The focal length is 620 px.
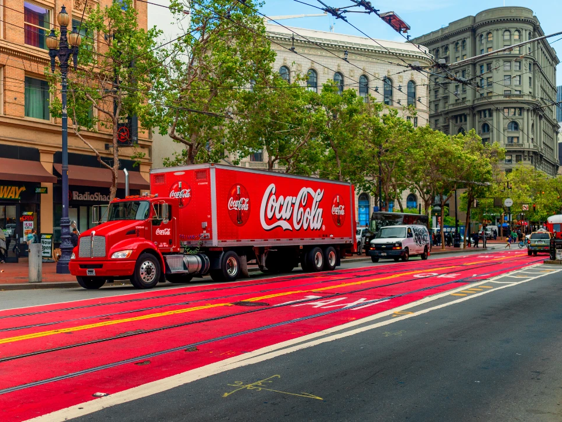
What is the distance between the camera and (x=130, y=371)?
7.05 metres

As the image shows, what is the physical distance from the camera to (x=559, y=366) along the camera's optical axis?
7.63m

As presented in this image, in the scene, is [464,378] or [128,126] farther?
[128,126]

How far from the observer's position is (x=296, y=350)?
8.20 meters

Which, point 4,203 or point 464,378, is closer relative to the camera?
point 464,378

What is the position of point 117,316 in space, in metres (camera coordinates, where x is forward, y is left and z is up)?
(11.38, 2.98, -1.93)

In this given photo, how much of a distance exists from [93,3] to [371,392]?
96.7 ft

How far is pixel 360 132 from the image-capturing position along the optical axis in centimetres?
4100

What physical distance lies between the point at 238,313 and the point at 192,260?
744 centimetres

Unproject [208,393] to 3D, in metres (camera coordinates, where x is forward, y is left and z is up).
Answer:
(6.10, 0.71, -1.78)

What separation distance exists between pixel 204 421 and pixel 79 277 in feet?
44.3

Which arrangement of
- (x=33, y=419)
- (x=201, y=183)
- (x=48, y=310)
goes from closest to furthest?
(x=33, y=419) < (x=48, y=310) < (x=201, y=183)

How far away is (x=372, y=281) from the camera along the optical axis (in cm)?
1870

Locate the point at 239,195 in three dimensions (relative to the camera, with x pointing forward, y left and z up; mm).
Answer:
(20348, 1346, 507)

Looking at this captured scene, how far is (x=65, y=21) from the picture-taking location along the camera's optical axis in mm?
19999

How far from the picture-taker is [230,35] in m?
28.6

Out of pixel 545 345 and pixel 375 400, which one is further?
pixel 545 345

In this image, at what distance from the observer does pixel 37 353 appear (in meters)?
8.09

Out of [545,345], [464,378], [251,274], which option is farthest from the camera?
[251,274]

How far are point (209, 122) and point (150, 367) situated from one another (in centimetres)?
2174

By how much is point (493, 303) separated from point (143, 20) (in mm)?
28246

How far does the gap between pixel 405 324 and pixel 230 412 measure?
18.4 ft

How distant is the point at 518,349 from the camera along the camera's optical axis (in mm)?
8559
